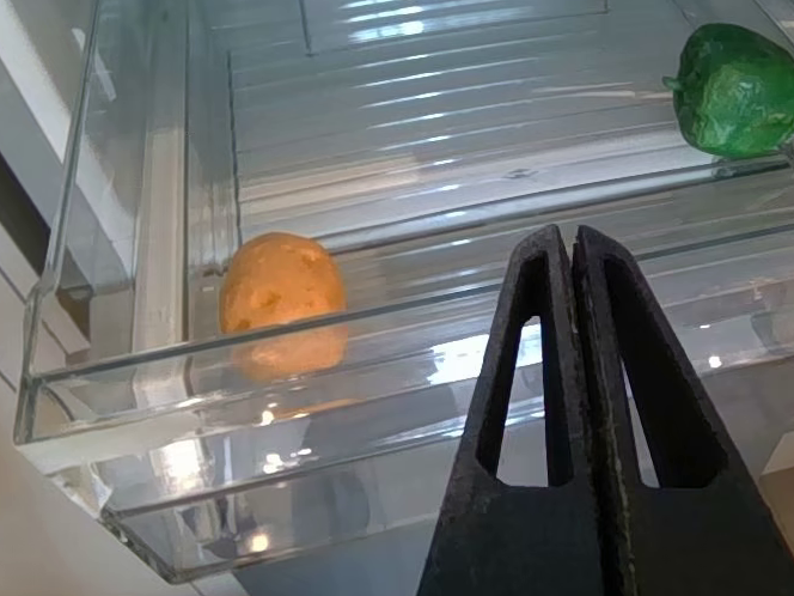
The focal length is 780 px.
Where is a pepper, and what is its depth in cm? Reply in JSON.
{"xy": [743, 90], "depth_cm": 46.1}
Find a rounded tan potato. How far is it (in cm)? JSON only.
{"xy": [280, 290], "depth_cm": 36.2}
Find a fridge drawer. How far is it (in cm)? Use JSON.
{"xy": [408, 140], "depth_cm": 53.1}
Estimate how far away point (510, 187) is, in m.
0.524
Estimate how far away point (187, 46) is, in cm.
50.4
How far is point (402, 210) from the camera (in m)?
0.516
